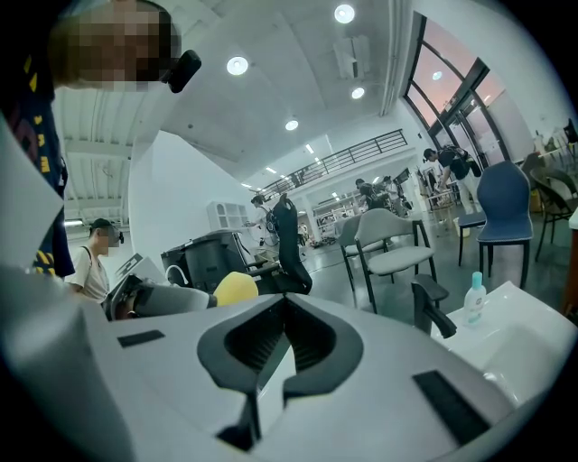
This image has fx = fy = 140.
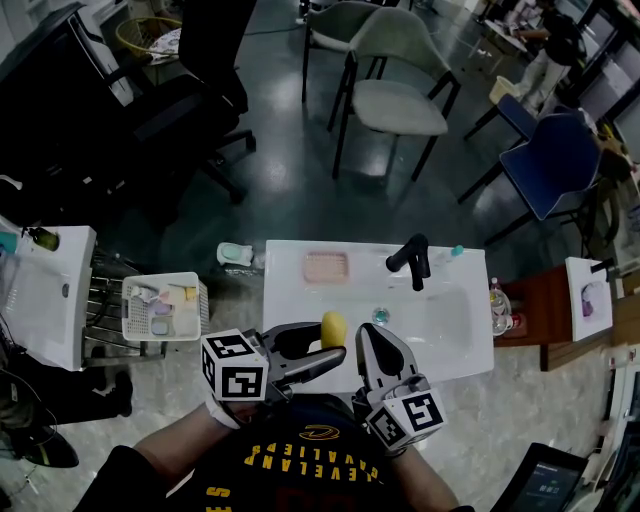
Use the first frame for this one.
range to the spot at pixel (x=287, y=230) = 1.00 m
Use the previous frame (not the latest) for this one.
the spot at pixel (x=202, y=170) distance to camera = 2.67 m
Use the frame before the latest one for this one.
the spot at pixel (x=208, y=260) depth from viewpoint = 1.16 m
